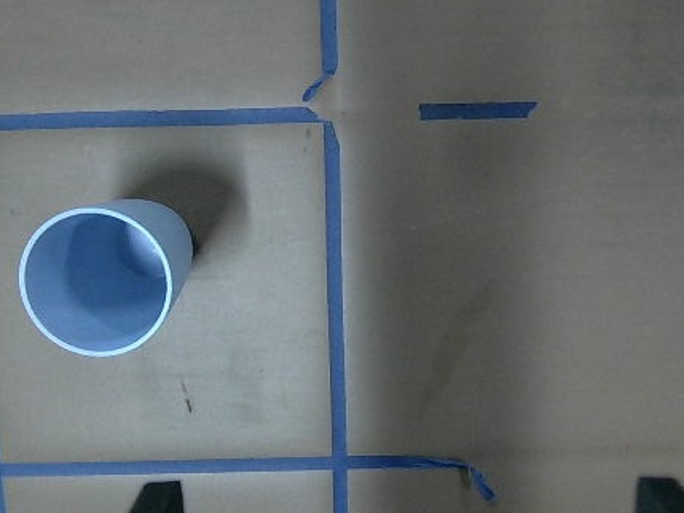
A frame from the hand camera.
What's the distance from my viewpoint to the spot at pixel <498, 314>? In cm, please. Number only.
49
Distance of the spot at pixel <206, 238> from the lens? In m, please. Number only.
0.49
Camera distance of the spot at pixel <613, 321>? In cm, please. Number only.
49
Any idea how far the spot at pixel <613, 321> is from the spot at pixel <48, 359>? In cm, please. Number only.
38
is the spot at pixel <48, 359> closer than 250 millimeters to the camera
No
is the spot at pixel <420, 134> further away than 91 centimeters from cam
No
